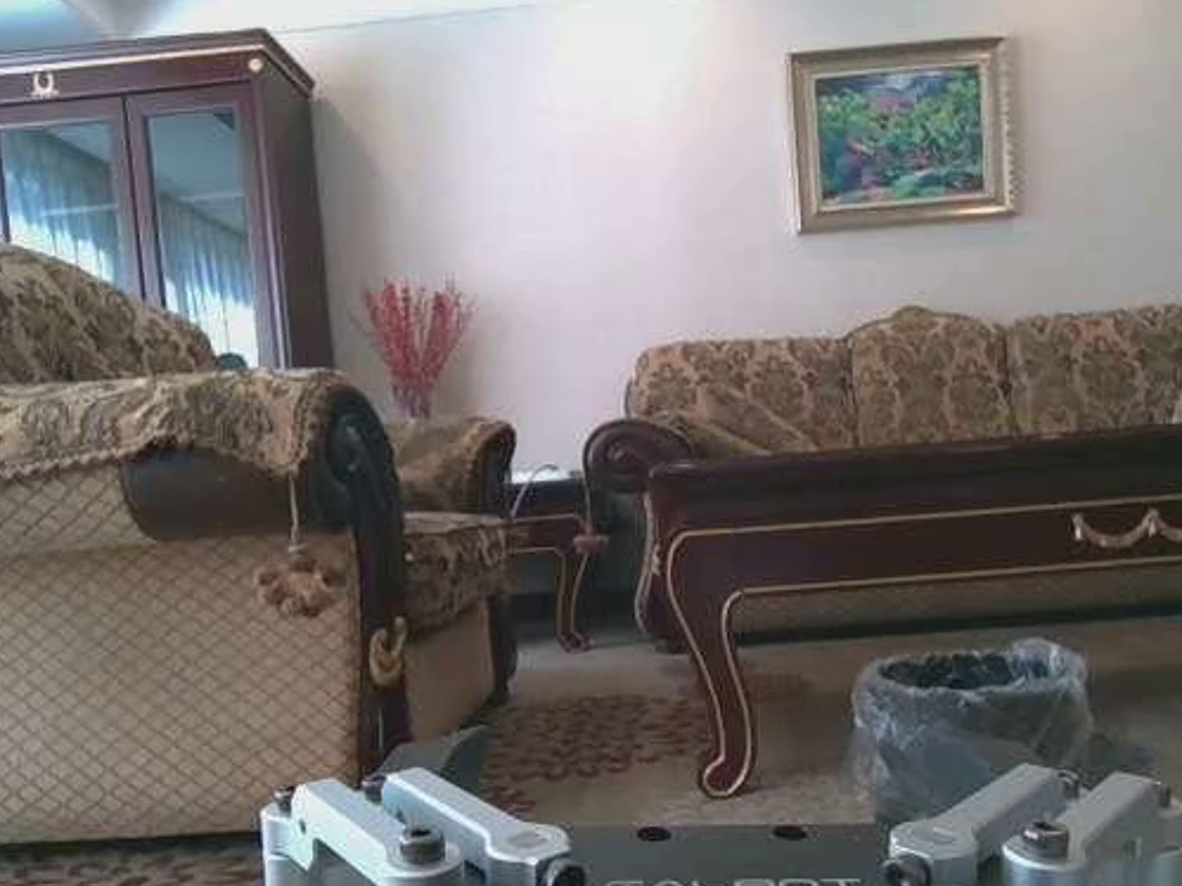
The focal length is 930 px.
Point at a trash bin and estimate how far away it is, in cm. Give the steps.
Pixel: (946, 721)
Opposite edges: (851, 744), (1090, 714)
Size in pixels = sqrt((1090 - 851)**2 + (744 - 714)**2) = 241 px
Physical size ~ 22.8 cm
Depth = focal length * physical size / size in pixels = 930 * 22.8 / 241 = 88.0 cm
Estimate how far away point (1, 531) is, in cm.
112.3
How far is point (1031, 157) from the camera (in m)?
3.322
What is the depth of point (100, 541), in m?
1.144
